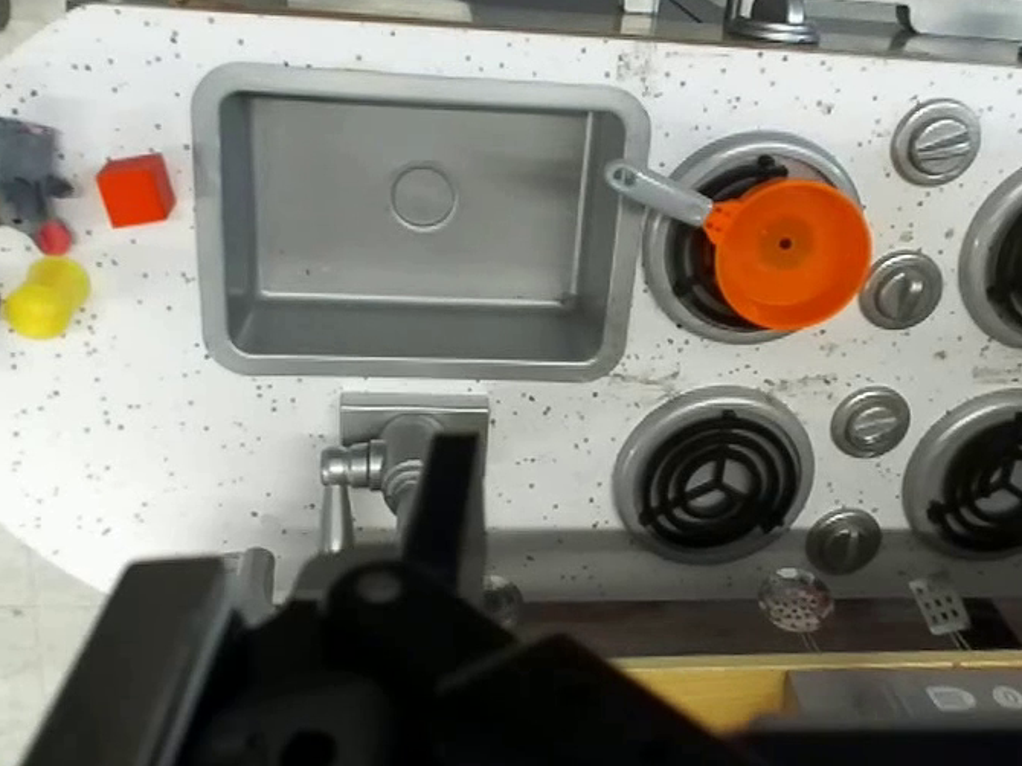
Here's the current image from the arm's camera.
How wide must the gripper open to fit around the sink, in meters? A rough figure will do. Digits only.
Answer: 0.25
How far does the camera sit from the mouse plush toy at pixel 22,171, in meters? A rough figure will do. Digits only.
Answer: 0.57
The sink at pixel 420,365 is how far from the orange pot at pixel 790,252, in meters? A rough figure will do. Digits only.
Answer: 0.23
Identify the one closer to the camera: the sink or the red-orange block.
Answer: red-orange block
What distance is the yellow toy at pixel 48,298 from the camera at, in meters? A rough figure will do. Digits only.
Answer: 0.61
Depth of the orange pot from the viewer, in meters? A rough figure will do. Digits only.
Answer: 0.64
